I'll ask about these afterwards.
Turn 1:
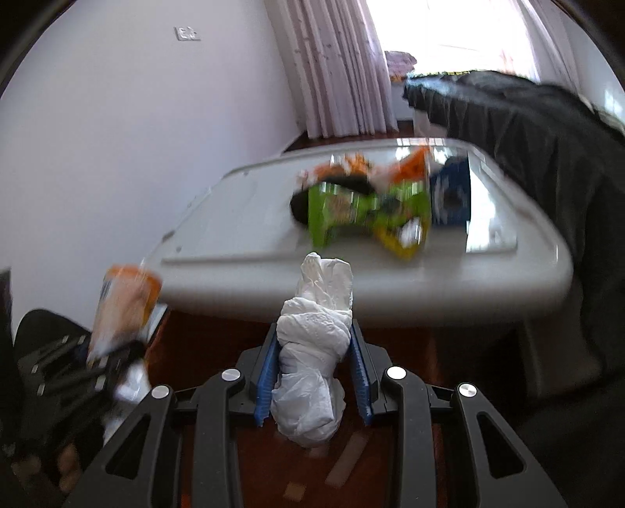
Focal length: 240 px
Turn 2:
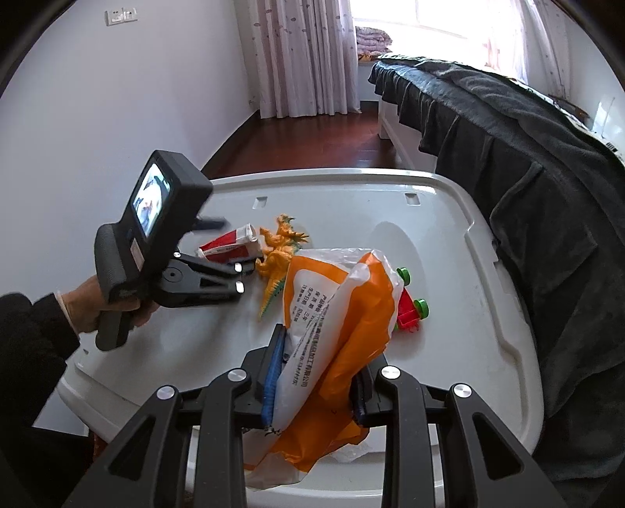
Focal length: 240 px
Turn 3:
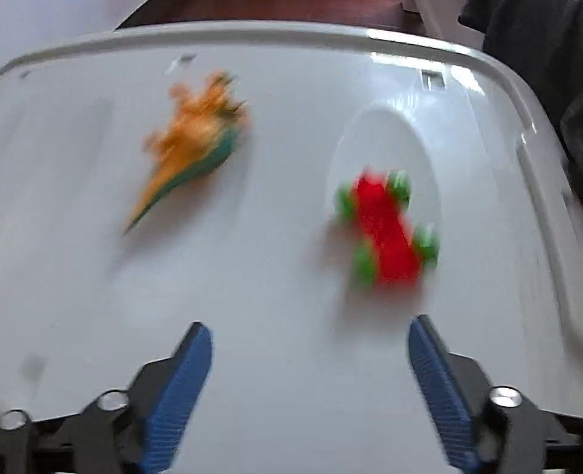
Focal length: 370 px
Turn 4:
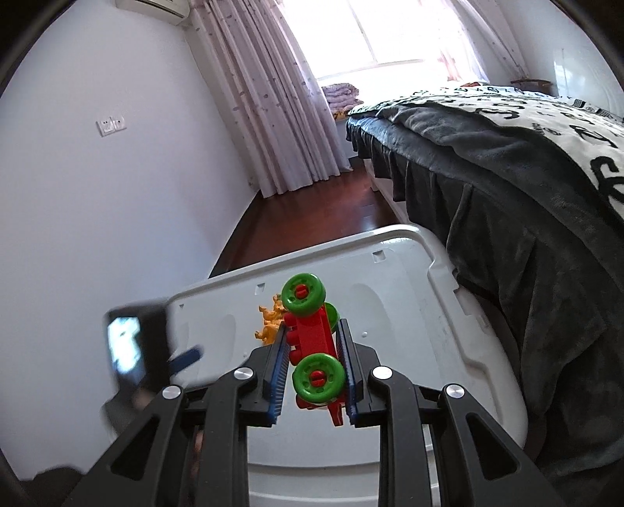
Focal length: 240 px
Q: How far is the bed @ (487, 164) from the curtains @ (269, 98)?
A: The distance is about 190.6 cm.
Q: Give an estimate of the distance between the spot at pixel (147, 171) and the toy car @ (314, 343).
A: It's about 115.6 cm.
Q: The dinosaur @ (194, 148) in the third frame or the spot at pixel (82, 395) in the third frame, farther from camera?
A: The dinosaur @ (194, 148) in the third frame sits farther back.
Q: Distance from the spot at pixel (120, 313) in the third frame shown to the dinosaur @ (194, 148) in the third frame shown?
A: Straight line: 10.2 cm.
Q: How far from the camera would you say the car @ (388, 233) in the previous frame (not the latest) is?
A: Depth: 18.2 cm.
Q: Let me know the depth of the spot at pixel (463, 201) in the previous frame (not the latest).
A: 21.4 cm.
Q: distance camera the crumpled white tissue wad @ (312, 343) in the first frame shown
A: 9.7 cm from the camera.
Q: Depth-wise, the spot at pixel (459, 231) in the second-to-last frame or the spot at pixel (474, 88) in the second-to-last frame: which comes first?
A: The spot at pixel (459, 231) in the second-to-last frame is the nearer one.
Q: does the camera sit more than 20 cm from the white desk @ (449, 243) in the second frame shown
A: yes
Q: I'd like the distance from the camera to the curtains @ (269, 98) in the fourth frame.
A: It's 153.0 cm away.
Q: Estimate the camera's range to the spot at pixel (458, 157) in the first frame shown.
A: Close to 18.8 cm.
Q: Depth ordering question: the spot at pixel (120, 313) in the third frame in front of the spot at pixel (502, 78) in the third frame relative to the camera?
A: yes
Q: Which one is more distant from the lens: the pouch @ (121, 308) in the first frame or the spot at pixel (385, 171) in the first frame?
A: the spot at pixel (385, 171) in the first frame
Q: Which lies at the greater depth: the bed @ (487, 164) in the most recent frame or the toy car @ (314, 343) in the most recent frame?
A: The bed is the farther one.
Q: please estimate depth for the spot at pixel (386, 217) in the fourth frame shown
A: The camera is 122.4 cm from the spot at pixel (386, 217) in the fourth frame shown.
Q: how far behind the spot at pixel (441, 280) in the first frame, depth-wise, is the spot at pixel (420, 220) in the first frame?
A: Just about 3.3 cm.
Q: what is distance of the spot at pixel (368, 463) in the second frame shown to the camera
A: Close to 13.9 cm.
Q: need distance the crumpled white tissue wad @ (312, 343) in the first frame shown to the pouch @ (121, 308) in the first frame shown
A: Around 16.3 cm, point to point.
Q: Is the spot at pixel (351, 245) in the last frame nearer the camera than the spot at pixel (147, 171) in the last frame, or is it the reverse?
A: The spot at pixel (351, 245) in the last frame, by the look of it.
